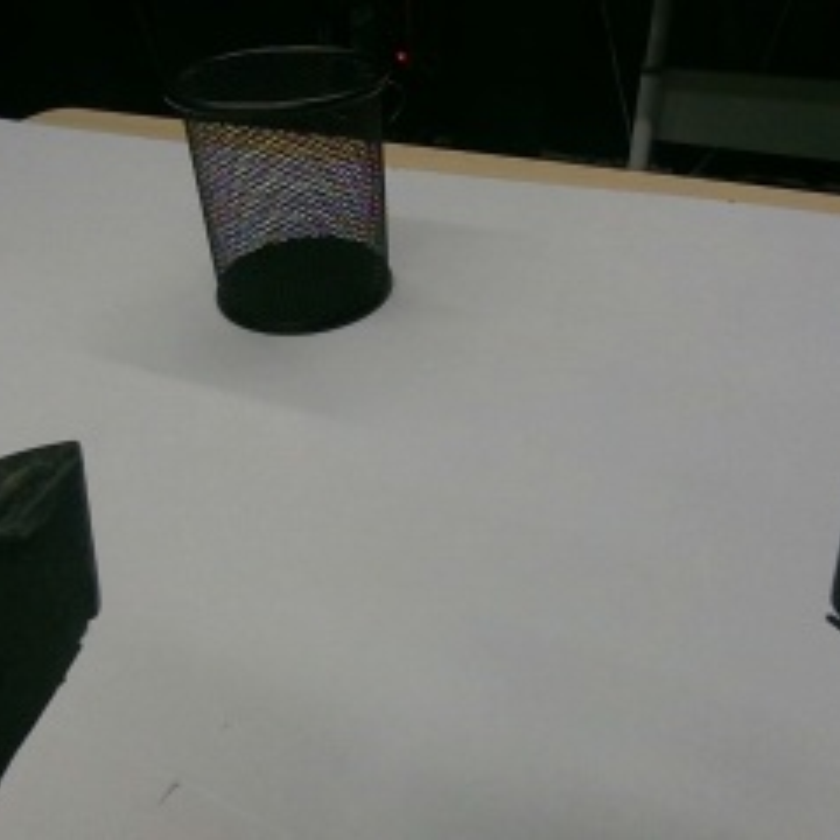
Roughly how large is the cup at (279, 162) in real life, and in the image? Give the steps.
Actual size: about 12.5 cm
Opposite edges: (275, 47), (285, 330)
Size in pixels = sqrt((285 - 275)^2 + (330 - 47)^2) = 283 px
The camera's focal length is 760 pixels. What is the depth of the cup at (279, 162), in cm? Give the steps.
Distance = focal length * actual size / size in pixels = 760 * 12.5 / 283 = 33.6 cm
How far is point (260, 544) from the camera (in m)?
0.24
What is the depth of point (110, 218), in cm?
44.2
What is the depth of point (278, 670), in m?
0.20
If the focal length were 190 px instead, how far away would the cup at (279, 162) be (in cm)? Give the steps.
Distance = focal length * actual size / size in pixels = 190 * 12.5 / 283 = 8.4 cm
